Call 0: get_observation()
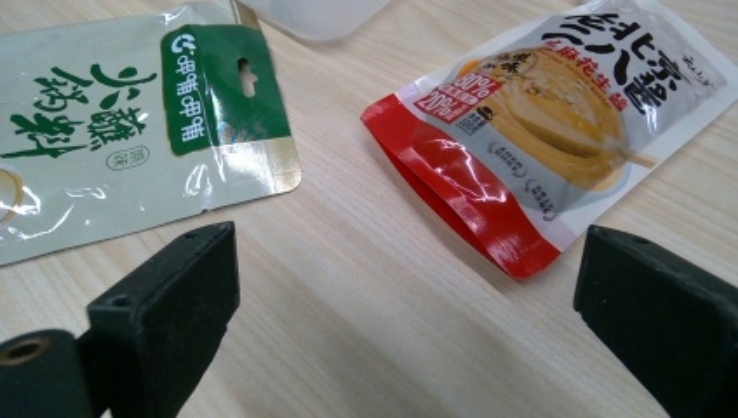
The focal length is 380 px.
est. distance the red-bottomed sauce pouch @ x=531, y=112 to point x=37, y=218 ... 19.4 cm
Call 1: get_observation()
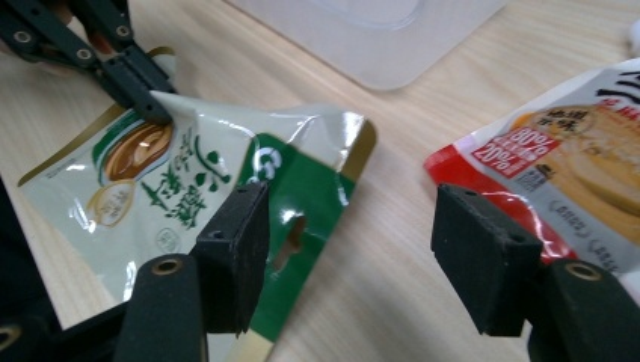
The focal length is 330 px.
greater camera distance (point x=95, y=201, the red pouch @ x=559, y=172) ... point x=95, y=201
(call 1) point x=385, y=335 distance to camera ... 13.1 cm
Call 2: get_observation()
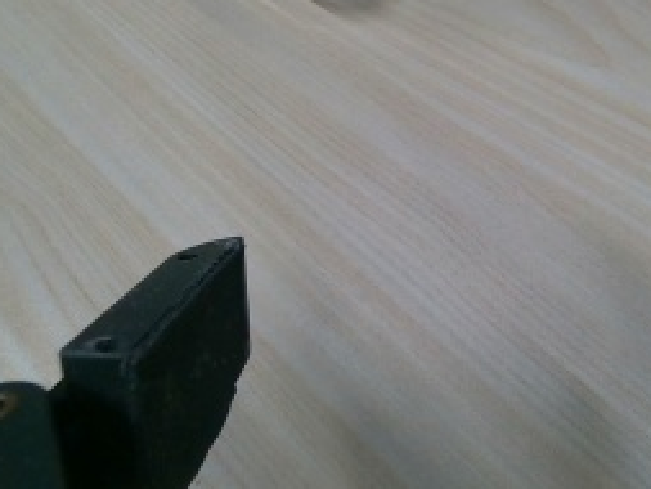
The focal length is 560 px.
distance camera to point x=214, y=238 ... 15.1 cm
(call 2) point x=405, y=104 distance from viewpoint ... 16.4 cm
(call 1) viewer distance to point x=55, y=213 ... 18.5 cm
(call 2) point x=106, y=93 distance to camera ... 18.2 cm
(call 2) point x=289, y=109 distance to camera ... 16.9 cm
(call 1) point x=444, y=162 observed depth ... 15.5 cm
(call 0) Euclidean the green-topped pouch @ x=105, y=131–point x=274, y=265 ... 9.7 cm
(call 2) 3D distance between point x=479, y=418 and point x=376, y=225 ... 5.4 cm
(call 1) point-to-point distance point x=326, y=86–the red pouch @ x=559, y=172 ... 13.0 cm
